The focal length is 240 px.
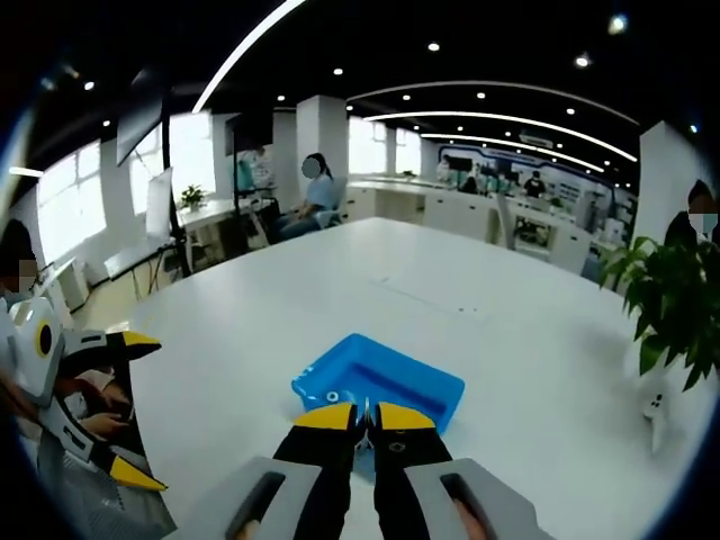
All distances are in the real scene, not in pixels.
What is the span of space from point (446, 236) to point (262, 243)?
6.212 feet

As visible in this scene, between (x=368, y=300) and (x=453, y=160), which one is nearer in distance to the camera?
(x=368, y=300)

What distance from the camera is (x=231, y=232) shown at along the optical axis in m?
2.267

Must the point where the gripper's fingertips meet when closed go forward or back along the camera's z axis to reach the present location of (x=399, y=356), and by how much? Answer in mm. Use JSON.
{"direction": "forward", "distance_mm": 164}

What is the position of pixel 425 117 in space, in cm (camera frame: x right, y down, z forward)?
(152.0, -409.7, 454.4)

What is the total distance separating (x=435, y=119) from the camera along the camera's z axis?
4.542 metres

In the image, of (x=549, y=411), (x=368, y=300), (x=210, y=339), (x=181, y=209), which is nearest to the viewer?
(x=549, y=411)

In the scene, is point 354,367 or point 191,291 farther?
point 191,291

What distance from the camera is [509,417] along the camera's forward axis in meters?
0.240

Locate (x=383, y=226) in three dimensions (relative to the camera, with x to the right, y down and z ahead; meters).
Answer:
(0.091, -0.271, 1.043)

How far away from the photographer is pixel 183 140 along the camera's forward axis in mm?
2720

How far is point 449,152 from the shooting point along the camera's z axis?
5281mm

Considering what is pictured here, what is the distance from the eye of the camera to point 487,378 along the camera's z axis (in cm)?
30.6

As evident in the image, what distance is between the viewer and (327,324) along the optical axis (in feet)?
1.407

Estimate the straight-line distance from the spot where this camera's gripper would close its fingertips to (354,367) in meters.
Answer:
0.211

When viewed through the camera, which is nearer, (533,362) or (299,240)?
(533,362)

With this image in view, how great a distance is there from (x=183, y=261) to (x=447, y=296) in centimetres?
92.8

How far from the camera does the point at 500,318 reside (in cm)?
43.8

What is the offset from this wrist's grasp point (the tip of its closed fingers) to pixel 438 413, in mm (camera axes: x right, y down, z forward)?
(91, 98, 134)

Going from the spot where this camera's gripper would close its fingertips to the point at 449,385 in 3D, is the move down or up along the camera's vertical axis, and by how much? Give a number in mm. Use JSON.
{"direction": "down", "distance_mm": 56}

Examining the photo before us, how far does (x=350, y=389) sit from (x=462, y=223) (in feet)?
8.415

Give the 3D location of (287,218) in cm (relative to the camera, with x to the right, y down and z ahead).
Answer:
(-76.1, -68.9, 225.3)

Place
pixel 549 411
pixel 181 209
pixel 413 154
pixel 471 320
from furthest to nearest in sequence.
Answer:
pixel 413 154, pixel 181 209, pixel 471 320, pixel 549 411

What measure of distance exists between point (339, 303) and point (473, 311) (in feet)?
0.931

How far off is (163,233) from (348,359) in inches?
28.16

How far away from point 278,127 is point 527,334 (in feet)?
16.583

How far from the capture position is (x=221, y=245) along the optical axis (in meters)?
2.440
